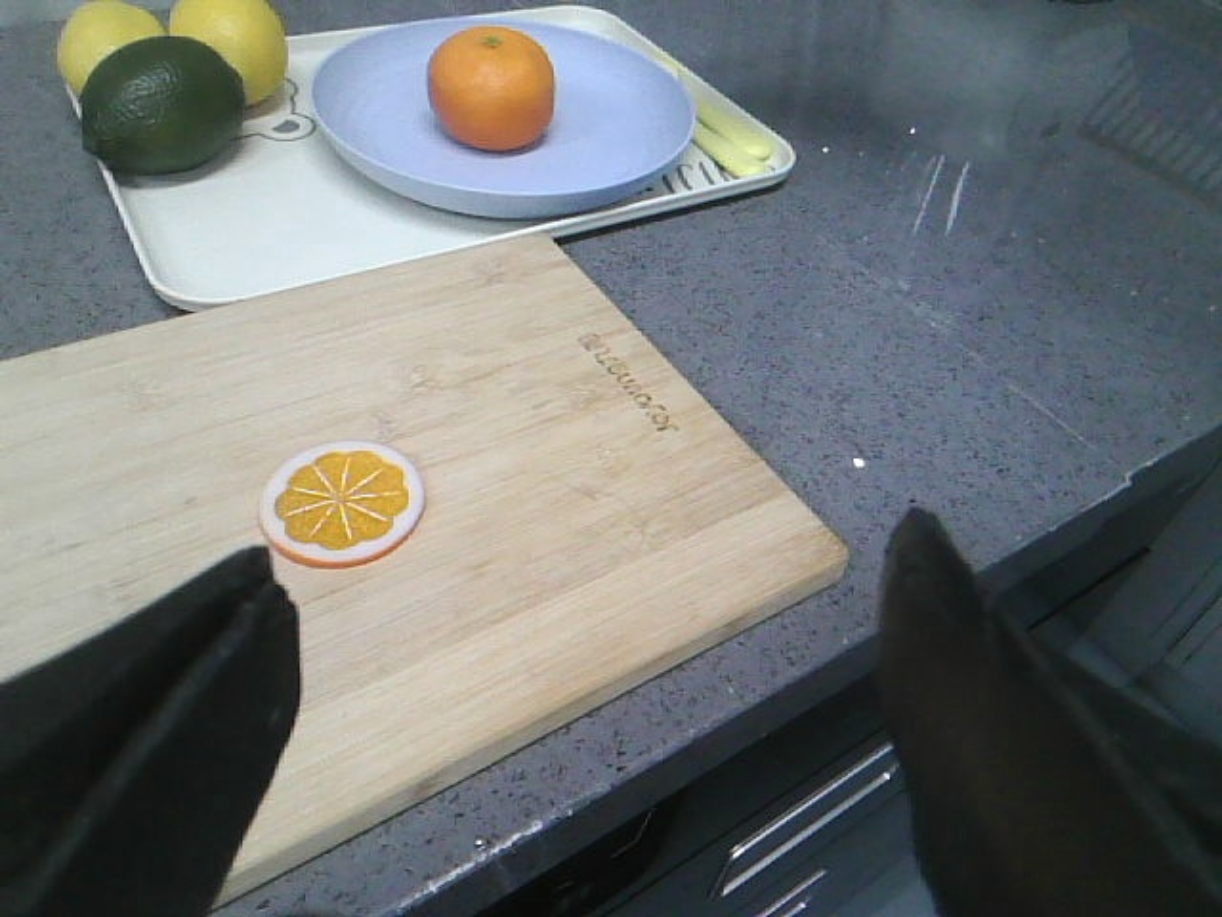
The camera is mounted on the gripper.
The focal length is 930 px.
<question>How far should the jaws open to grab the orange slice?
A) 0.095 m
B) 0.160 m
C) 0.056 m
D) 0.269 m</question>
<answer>C</answer>
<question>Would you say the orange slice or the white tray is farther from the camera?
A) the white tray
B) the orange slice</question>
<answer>A</answer>
